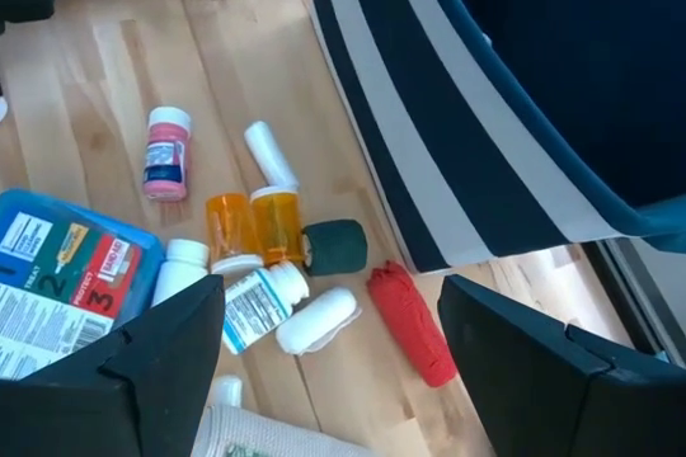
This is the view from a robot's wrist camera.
The sideways direction that takes the gripper toward the pink-capped bottle is left.
Increasing the gripper's distance from the white tube requires a lateral move to the right.
Considering only the image's vertical axis, the way the red roll lies from the white tube is down.
